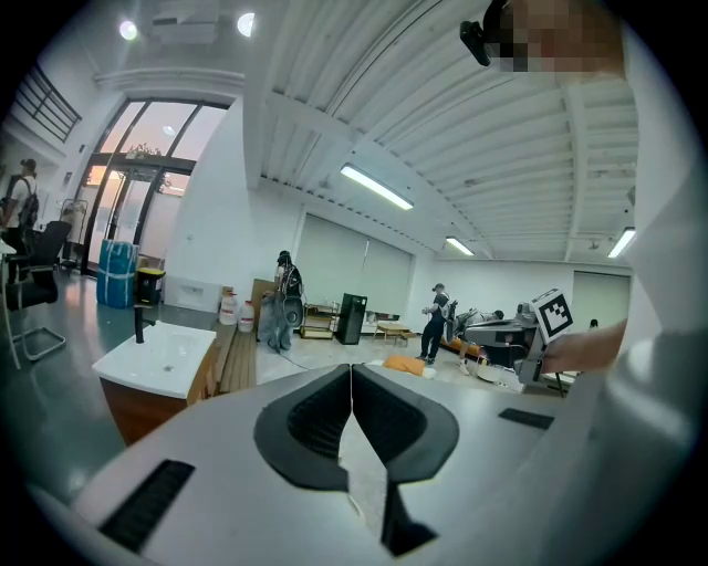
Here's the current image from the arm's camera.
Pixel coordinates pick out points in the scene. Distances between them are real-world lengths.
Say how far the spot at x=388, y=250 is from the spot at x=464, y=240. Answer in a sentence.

Measured in 3D, the distance from the spot at x=388, y=250 to the spot at x=464, y=240 is 1.99 meters.

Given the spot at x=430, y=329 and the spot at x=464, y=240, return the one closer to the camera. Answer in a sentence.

Comparing the spot at x=430, y=329 with the spot at x=464, y=240, the nearer to the camera is the spot at x=430, y=329.

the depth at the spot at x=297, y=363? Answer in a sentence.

The z-distance from the camera to the spot at x=297, y=363 is 2.17 meters.

